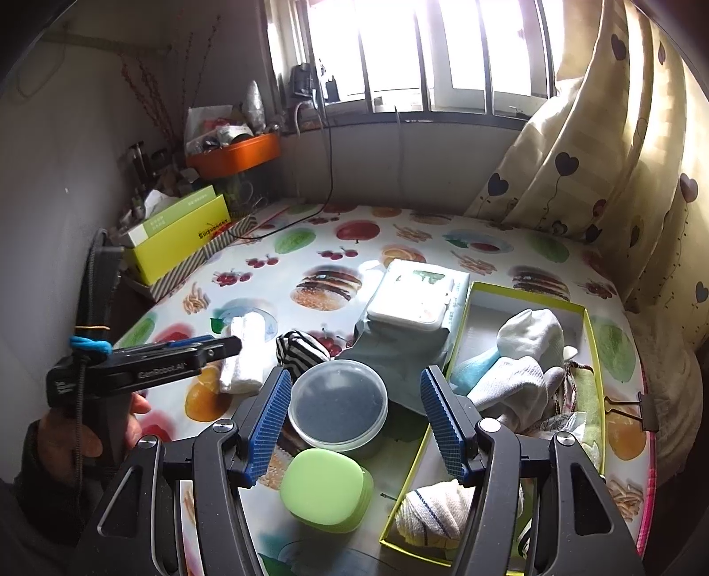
camera-to-green container at <328, 492> distance (cm): 12.8
d(the striped cloth at <301, 350>, the green container at <328, 492>) (cm): 13.9
the striped cloth at <301, 350> distance from lens (cm): 24.6
depth to the yellow carton at <177, 239> (cm): 51.0
the point at <426, 344> range from camera (cm): 21.0
lens-to-point at <385, 365> distance (cm): 21.9
d(the point at <318, 156>, the yellow carton at <177, 239>) (cm): 41.4
relative depth the point at <318, 156> wrt the point at <330, 431> (cm): 48.6
